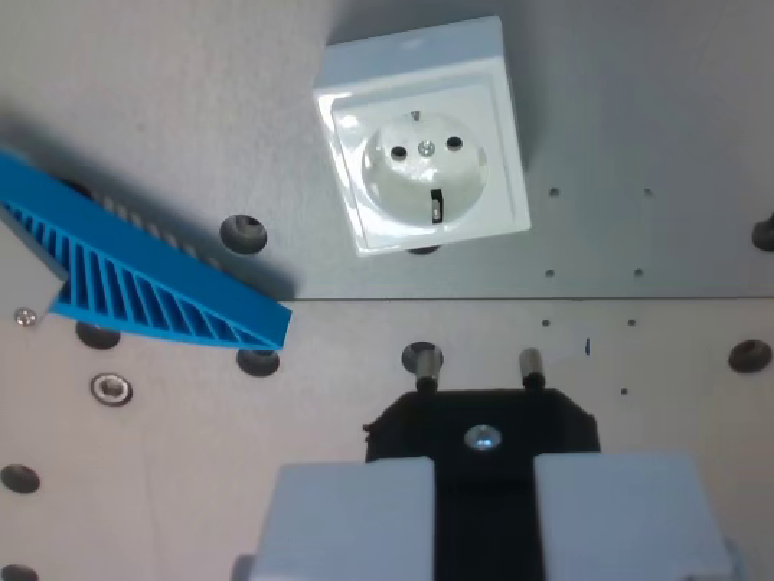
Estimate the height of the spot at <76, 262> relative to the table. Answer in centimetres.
around 3cm
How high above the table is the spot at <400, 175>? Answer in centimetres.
around 4cm
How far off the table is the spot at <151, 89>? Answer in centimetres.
around 0cm
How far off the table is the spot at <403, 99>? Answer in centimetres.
around 5cm
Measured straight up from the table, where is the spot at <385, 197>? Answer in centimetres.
around 5cm
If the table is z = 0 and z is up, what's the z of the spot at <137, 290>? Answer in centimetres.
around 3cm
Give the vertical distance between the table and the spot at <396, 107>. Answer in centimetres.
around 5cm
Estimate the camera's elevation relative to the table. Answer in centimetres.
around 31cm
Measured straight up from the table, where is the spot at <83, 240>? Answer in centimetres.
around 3cm
